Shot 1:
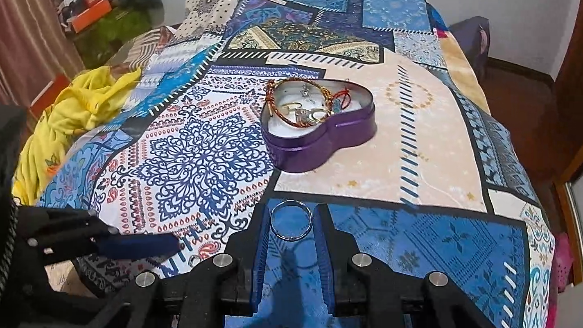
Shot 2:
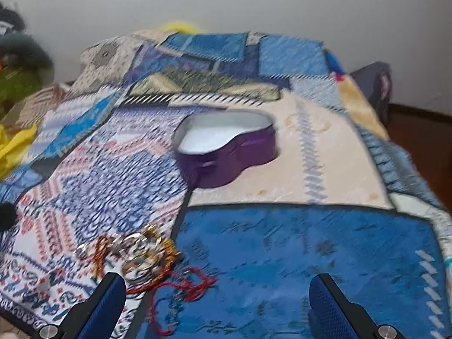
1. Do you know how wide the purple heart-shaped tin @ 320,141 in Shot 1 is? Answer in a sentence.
Measured across, the purple heart-shaped tin @ 320,141 in Shot 1 comes to 9.4 centimeters.
